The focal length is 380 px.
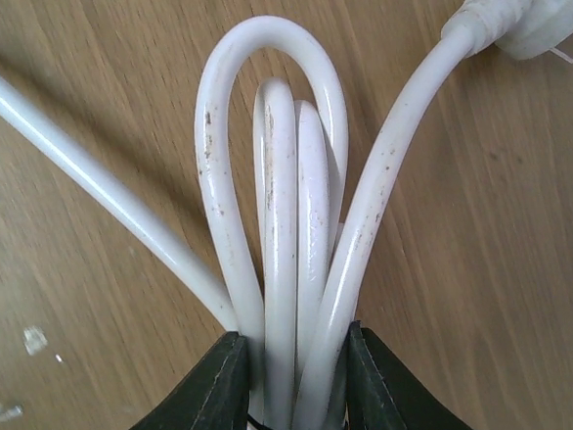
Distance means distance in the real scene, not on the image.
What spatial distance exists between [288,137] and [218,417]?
0.056 metres

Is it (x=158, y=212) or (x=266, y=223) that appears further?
(x=158, y=212)

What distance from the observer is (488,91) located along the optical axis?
0.131 meters

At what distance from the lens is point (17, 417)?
0.364ft

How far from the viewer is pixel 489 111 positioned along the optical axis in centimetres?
13.1

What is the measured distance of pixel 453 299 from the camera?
132 millimetres

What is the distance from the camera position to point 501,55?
0.131 meters

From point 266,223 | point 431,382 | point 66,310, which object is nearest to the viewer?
point 266,223

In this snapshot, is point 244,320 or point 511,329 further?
point 511,329

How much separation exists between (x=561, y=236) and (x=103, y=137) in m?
0.161

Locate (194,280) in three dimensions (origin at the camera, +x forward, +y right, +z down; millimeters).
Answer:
(93, -22, 16)

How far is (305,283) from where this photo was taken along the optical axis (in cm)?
8.2

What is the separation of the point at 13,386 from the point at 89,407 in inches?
0.86

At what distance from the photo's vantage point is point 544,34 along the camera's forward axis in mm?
108

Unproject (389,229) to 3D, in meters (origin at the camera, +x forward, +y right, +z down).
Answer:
(0.127, 0.035, 0.005)

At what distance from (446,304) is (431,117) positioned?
6.5 centimetres

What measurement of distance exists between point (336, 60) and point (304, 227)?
0.066m

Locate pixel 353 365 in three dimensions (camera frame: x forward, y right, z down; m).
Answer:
(0.080, 0.014, 0.032)

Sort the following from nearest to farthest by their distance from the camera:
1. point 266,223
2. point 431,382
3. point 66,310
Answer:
point 266,223
point 66,310
point 431,382

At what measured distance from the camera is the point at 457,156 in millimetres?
130

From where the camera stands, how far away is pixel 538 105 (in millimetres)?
134

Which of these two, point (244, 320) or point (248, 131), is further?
point (248, 131)
